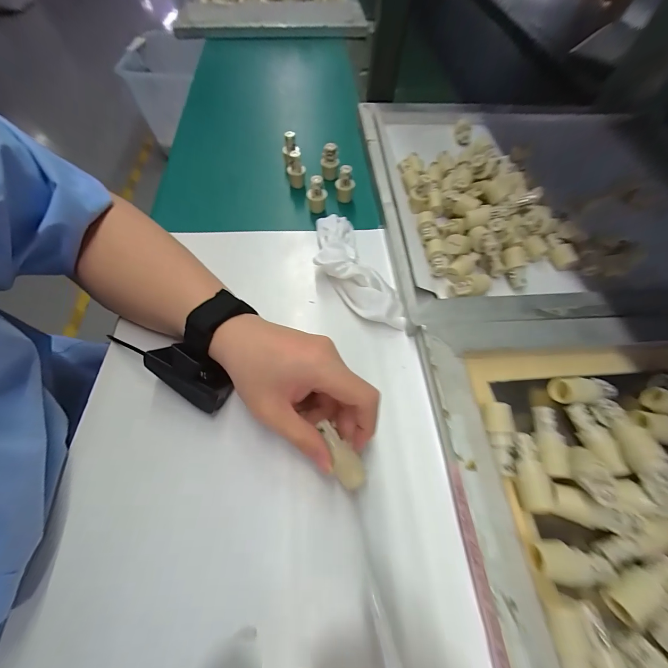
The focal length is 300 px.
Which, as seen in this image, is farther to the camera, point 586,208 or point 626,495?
point 586,208

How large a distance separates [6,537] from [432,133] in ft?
2.187

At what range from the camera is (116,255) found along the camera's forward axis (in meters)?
0.266

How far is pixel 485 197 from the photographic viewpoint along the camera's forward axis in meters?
0.363

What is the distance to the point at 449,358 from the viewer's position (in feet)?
0.866

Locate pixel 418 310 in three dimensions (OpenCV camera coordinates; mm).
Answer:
(84, -23, 300)

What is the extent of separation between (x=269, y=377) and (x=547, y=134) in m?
0.709

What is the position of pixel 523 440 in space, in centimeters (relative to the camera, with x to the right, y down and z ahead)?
(14.7, 8.3, 23.6)

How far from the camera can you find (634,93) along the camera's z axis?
0.547 meters

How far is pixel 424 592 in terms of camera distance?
0.209m

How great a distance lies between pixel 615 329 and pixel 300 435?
1.023 ft

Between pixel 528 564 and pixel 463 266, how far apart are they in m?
0.259

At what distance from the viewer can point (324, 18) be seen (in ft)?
2.198

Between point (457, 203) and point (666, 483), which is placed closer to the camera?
point (666, 483)

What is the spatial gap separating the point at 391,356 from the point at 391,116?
41.9 cm

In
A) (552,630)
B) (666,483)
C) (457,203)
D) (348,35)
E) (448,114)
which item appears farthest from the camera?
(348,35)

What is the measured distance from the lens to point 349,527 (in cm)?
23.8

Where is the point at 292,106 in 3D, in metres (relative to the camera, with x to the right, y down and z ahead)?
(-0.124, -0.675, 0.902)

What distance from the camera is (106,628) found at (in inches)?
7.98

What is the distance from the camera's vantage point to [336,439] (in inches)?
8.90

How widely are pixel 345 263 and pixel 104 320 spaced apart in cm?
59.7

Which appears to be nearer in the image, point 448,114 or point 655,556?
point 655,556

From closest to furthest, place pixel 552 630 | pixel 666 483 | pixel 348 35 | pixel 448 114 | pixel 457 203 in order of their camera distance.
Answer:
pixel 552 630, pixel 666 483, pixel 457 203, pixel 448 114, pixel 348 35
